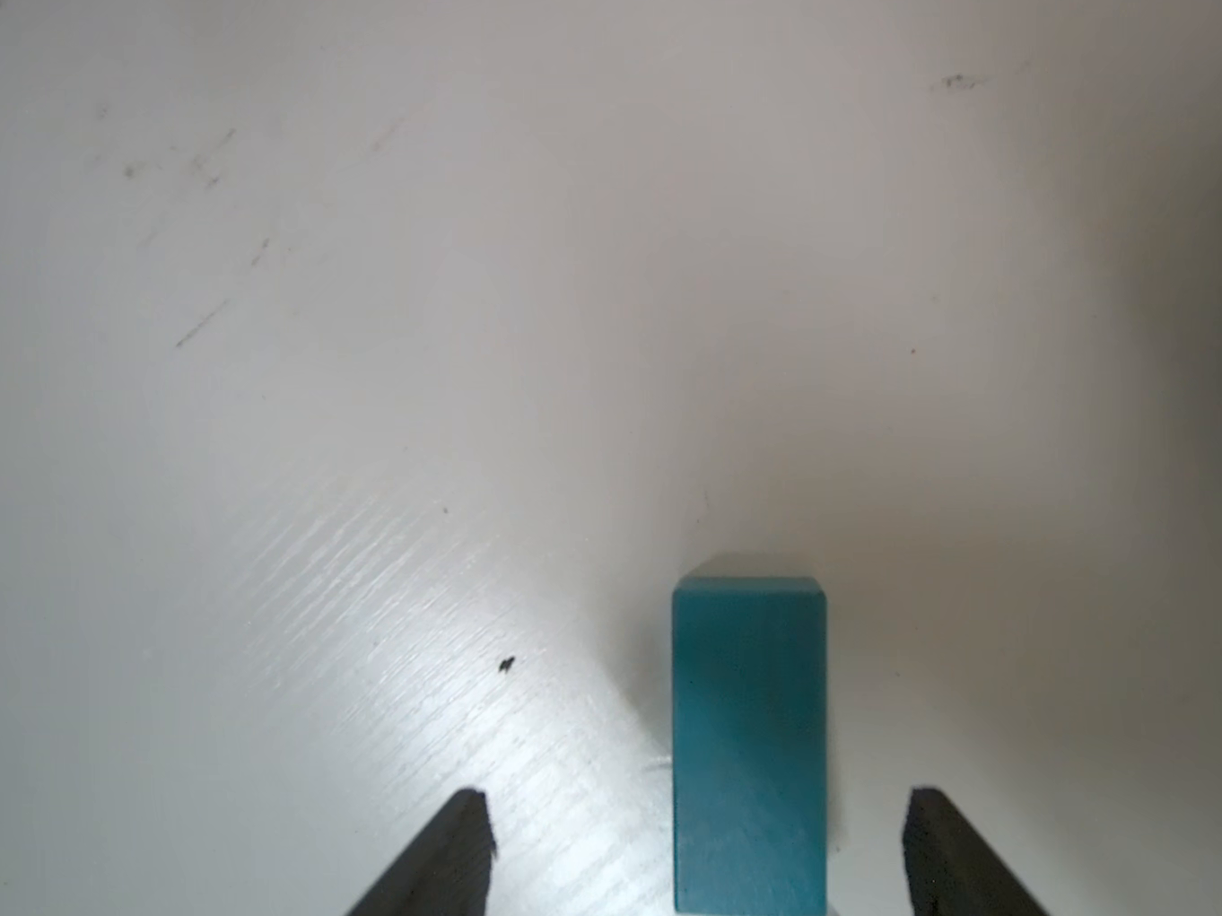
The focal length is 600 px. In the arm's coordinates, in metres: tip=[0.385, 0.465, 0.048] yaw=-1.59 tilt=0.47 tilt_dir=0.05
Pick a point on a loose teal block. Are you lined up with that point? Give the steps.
Loose teal block: at (749, 751)
Going straight down, the gripper lands at: (689, 793)
Offset right in the image ≈ 0.011 m
Offset up in the image ≈ 0.007 m
Image right, in the arm's axes = (cos(yaw), sin(yaw)) = (cos(-1.59), sin(-1.59)) = (-0.019, -1.000)
Image up, in the arm's axes = (-sin(yaw), cos(yaw)) = (1.000, -0.019)
Move = offset right * image right + offset up * image up = 0.011 * (-0.019, -1.000) + 0.007 * (1.000, -0.019) = (0.007, -0.011) m
Target = tip + move = (0.385, 0.465) + (0.007, -0.011) = (0.392, 0.454) m
Distance to move = sqrt(0.007^2 + (-0.011)^2) = 0.013 m
Lined up (within 0.02 m)? 0.013 < 0.02, so yes
